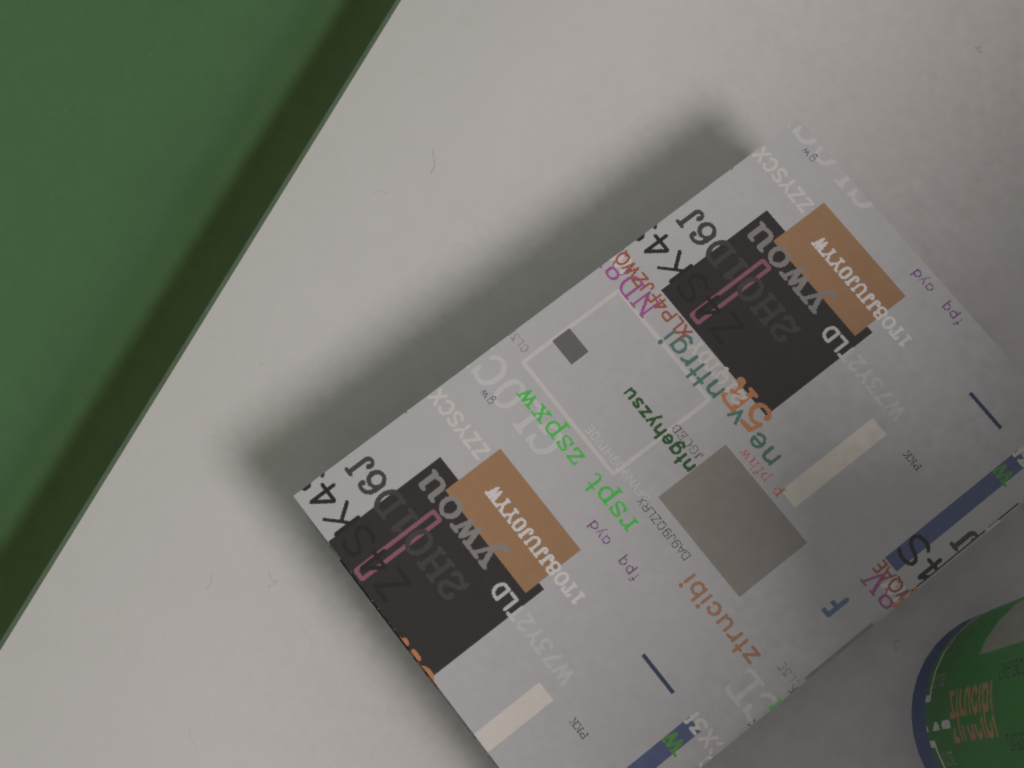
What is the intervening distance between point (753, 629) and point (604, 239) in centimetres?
12.6

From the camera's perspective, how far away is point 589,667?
419 millimetres

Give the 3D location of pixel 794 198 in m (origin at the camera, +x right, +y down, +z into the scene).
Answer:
(0.077, -0.051, 0.451)

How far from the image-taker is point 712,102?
0.49 metres

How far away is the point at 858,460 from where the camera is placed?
17.04 inches

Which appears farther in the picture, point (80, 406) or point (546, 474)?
point (80, 406)

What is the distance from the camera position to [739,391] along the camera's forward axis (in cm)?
43.7

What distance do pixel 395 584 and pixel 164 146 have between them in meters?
0.14

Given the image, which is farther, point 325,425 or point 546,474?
point 325,425

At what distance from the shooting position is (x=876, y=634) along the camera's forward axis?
1.495 feet

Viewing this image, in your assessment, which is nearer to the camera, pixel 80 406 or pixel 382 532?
pixel 382 532

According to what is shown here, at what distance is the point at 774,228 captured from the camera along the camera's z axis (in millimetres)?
449

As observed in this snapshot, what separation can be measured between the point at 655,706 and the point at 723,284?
4.46 inches

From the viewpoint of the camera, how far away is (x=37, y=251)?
0.41 m

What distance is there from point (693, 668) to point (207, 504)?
0.470 ft

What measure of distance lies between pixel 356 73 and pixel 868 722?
238 mm

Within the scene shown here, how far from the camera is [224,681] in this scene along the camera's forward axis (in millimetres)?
450

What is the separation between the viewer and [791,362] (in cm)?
43.9

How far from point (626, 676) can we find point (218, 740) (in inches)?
4.48

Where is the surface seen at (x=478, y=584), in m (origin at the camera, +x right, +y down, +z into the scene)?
(-0.009, 0.051, 0.424)

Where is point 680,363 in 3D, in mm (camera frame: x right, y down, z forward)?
(45, -5, 439)
